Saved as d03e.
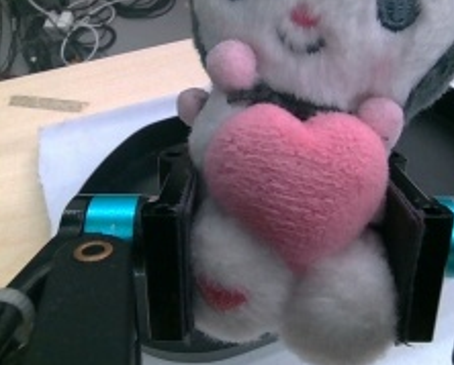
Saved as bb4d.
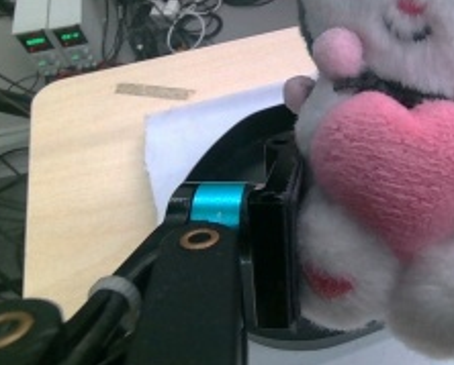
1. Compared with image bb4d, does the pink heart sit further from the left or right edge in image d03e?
right
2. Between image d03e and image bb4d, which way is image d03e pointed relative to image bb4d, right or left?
right
